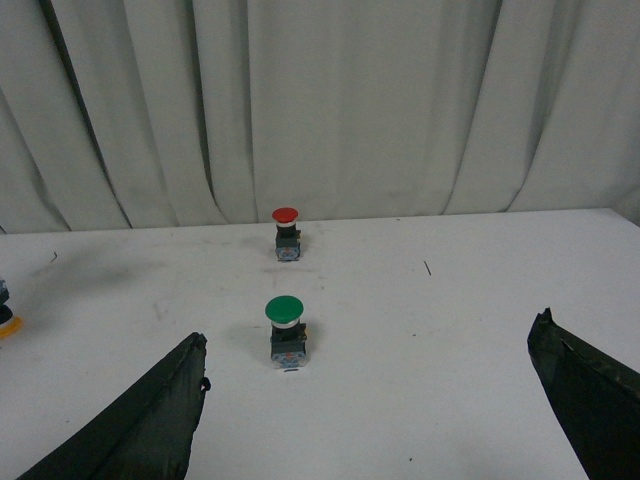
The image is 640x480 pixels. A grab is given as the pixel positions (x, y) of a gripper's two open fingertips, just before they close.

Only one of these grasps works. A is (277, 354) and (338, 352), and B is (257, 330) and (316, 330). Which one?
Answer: B

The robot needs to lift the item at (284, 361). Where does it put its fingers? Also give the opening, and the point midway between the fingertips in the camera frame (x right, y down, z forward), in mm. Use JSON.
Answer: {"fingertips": [[258, 330], [315, 328]], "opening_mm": 59, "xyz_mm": [-35, 89, 419]}

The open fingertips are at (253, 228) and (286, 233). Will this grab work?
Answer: No

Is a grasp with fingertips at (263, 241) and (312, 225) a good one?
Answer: Yes

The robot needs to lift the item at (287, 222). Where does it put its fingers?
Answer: [[267, 232], [305, 230]]

